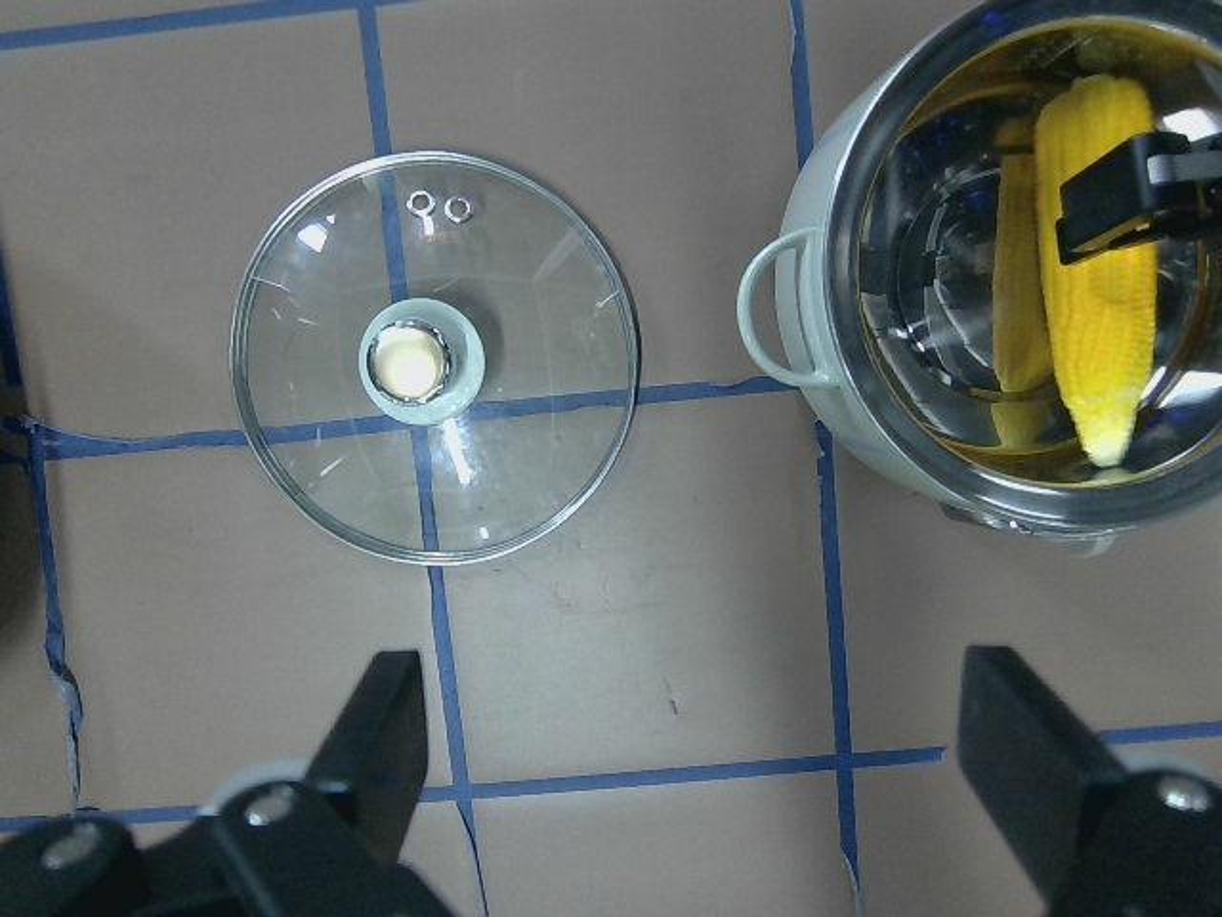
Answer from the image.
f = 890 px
- If the yellow corn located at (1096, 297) were pushed directly away from the centre of the photo, which way would it move in the image, left or right?
(1) right
(2) left
- (1) right
- If someone at the camera is told to take the rightmost of the two, which do they pick, the lid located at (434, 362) or the yellow corn?
(1) the lid
(2) the yellow corn
- (2) the yellow corn
